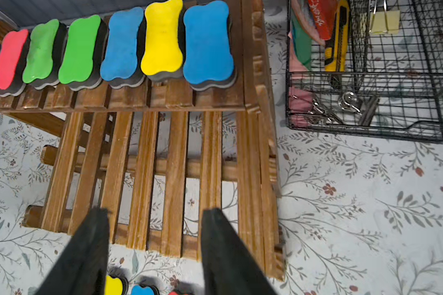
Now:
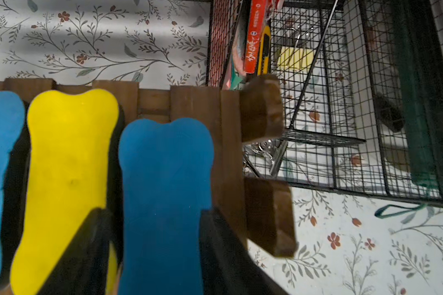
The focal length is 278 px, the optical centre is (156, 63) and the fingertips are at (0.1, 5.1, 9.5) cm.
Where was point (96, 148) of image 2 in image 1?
[173, 19]
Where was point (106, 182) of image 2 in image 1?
[177, 29]
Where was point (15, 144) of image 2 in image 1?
[140, 24]
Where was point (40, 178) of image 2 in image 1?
[150, 32]
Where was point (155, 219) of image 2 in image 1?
[200, 39]
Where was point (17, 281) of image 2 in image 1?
[143, 67]
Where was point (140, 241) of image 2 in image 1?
[193, 47]
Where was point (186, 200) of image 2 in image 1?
[214, 32]
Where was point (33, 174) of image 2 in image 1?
[147, 31]
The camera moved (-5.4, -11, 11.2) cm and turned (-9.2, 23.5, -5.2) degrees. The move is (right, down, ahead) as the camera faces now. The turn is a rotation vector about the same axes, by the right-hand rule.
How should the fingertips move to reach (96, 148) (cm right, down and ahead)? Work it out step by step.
Match in image 1: (173, 19)
Lens distortion: small
Without the rotation = (173, 19) rotated by (9.2, -23.5, 5.2) degrees = (60, -37)
Parallax in y = -37 - 148 = -185 px
Pixels from centre = -37 - 63 = -100 px
Depth = (focal length · move down - pixels from centre · move ahead) / parallax = (278 · (-11) - (-100) · 11.2) / (-185) = (-3058 - (-1120)) / (-185) = -1938 / (-185) = 10.5 cm
Right of the camera ≈ -2.3 cm
Down from the camera ≈ 3.0 cm
From the fingertips = (right, down, depth) - fingertips = (-2.3, 3.0, 10.5) - (0.1, 5.1, 9.5) = (-2.4, -2.1, 1.0) cm
Would the fingertips close on that exact spot? no
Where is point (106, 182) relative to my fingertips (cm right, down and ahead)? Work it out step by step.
Match in image 1: (177, 29)
Lens distortion: small
Without the rotation = (177, 29) rotated by (9.2, -23.5, 5.2) degrees = (63, -25)
Parallax in y = -25 - 182 = -207 px
Pixels from centre = -25 - 63 = -88 px
Depth = (focal length · move down - pixels from centre · move ahead) / parallax = (278 · (-11) - (-88) · 11.2) / (-207) = (-3058 - (-985.6)) / (-207) = -2072.4 / (-207) = 10.0 cm
Right of the camera ≈ -1.8 cm
Down from the camera ≈ 4.0 cm
From the fingertips = (right, down, depth) - fingertips = (-1.8, 4.0, 10.0) - (0.1, 5.1, 9.5) = (-1.9, -1.1, 0.5) cm
Would the fingertips close on that exact spot? maybe
